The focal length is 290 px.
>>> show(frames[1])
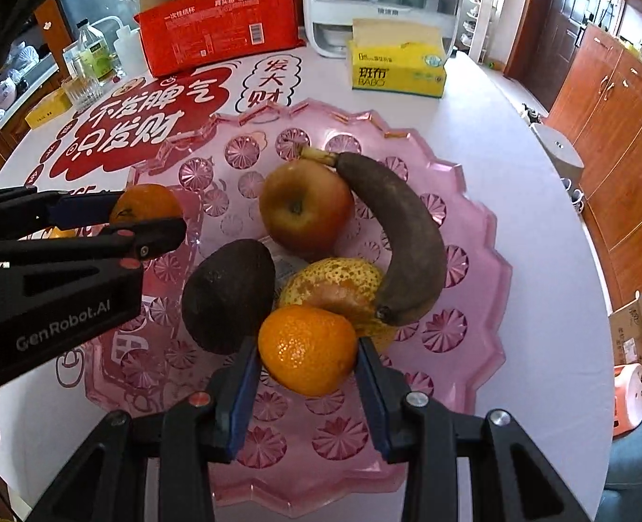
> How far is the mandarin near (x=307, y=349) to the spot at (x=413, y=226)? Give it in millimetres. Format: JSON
{"answer_mm": 100}
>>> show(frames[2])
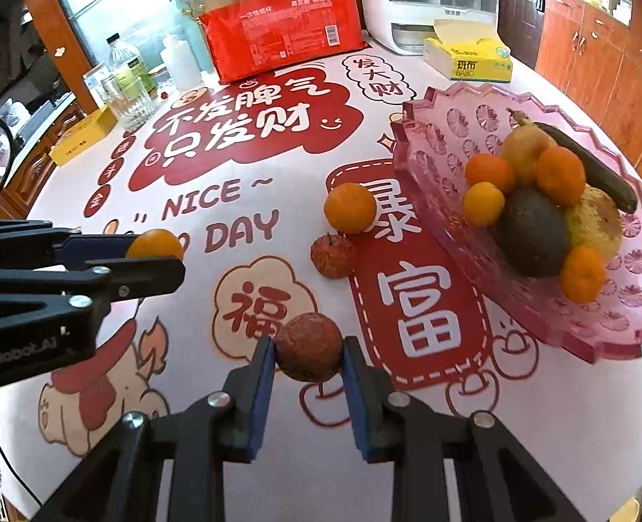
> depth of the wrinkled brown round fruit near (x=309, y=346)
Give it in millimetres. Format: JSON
{"answer_mm": 107}
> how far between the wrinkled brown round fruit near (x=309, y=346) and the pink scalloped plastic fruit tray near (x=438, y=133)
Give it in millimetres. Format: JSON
{"answer_mm": 208}
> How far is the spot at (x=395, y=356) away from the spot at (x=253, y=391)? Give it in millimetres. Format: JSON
{"answer_mm": 118}
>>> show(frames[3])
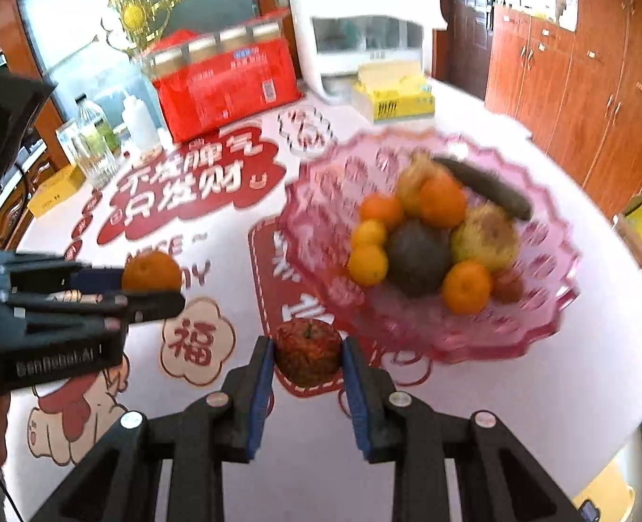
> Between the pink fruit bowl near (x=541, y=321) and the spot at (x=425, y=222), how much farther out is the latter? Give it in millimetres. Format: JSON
{"answer_mm": 81}
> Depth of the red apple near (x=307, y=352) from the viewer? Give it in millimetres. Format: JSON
{"answer_mm": 105}
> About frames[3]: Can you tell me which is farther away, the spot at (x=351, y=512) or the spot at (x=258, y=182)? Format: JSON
{"answer": "spot at (x=258, y=182)"}
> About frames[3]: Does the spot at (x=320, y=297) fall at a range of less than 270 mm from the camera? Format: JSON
{"answer": true}
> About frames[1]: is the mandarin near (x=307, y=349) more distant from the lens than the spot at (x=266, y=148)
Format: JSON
{"answer": false}
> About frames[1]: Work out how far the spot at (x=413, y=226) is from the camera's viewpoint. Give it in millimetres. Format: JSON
{"answer_mm": 156}
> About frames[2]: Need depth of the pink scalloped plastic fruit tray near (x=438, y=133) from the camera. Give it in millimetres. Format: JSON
{"answer_mm": 216}
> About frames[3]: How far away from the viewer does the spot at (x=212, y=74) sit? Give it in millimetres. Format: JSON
{"answer_mm": 427}
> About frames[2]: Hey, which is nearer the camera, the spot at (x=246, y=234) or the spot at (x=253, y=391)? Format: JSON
{"answer": "spot at (x=253, y=391)"}
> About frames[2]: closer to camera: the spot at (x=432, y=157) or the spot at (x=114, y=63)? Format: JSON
{"answer": "spot at (x=432, y=157)"}
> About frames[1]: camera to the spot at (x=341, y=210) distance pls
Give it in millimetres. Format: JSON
{"answer_mm": 177}
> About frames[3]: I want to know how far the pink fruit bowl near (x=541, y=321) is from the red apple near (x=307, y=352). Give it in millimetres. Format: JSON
{"answer_mm": 164}
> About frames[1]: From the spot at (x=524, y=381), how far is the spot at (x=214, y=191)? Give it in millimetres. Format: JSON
{"answer_mm": 294}
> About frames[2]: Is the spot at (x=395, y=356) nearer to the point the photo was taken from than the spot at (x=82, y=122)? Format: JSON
{"answer": true}
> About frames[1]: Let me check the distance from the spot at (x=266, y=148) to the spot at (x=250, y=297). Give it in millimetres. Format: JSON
{"answer_mm": 132}
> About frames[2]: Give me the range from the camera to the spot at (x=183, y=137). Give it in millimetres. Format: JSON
{"answer_mm": 354}
